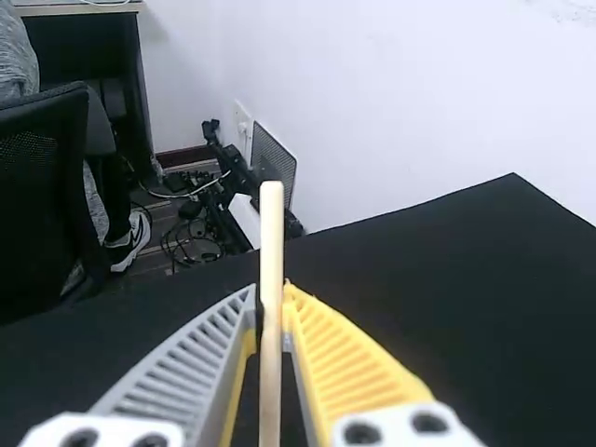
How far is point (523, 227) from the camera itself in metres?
0.561

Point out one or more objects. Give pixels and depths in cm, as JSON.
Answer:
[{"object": "single wooden chopstick", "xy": [272, 233], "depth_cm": 13.3}, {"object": "chair", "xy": [46, 185], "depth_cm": 56.8}]

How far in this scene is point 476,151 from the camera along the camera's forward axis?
2.399ft

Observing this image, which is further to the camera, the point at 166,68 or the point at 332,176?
the point at 166,68

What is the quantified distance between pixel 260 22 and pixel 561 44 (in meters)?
0.903

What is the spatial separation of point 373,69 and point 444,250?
524 millimetres

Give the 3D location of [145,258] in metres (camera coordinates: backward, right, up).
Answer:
(-1.502, -0.504, -0.141)

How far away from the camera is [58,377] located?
347mm

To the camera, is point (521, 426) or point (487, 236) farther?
point (487, 236)

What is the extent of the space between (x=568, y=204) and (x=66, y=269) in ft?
2.651

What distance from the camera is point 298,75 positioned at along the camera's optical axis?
1.164m

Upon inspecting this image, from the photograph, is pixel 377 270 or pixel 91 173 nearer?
pixel 377 270

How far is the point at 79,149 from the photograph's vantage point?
55.5cm

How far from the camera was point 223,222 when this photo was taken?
1.545 metres

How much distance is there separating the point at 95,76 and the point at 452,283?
148.2cm

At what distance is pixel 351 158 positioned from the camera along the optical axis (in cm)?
105.2

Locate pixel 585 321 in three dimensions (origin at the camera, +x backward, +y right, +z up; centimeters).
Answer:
(-44.9, 31.6, -11.0)

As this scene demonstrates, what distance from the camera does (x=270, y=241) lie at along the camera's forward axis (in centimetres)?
13.3
